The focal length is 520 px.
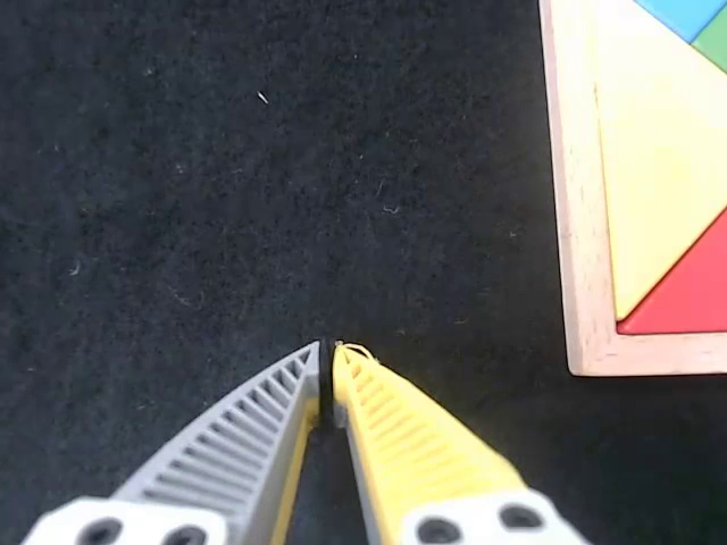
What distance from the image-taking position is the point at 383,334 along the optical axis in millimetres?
140

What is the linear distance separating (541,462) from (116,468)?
112mm

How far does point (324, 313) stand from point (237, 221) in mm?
36

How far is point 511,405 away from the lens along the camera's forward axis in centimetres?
13.6

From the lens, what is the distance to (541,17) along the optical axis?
14.6cm

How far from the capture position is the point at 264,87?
15.0 centimetres

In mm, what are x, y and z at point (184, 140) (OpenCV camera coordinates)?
(-48, -36, 149)

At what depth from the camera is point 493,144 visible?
14.4cm

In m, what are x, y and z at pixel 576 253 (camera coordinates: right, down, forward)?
(0.059, -0.003, 0.137)

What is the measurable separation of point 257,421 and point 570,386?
8.3cm

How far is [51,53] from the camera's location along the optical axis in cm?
15.6

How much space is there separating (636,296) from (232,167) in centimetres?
11.5

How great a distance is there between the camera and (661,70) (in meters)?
0.14

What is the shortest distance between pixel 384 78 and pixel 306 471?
11.0 cm

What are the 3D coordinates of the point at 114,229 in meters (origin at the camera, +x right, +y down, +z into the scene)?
(-0.067, -0.010, 0.147)

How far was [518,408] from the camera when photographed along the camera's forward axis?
0.14 metres

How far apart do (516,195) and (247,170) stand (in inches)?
2.97

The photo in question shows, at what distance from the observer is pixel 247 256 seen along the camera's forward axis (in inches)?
5.69
